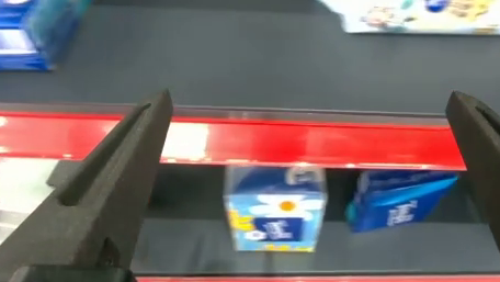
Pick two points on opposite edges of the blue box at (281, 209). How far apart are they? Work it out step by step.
Actual size: about 14.1 cm
Edge pixels: (226, 209), (324, 209)
Size in pixels = 324 - 226 = 98 px
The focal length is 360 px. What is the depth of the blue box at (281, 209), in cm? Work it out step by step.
Depth = focal length * actual size / size in pixels = 360 * 14.1 / 98 = 51.8 cm
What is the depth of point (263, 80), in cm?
32.5
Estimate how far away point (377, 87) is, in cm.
32.6
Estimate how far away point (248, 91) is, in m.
0.314
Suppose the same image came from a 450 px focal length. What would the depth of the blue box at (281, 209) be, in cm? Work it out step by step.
Depth = focal length * actual size / size in pixels = 450 * 14.1 / 98 = 64.7 cm
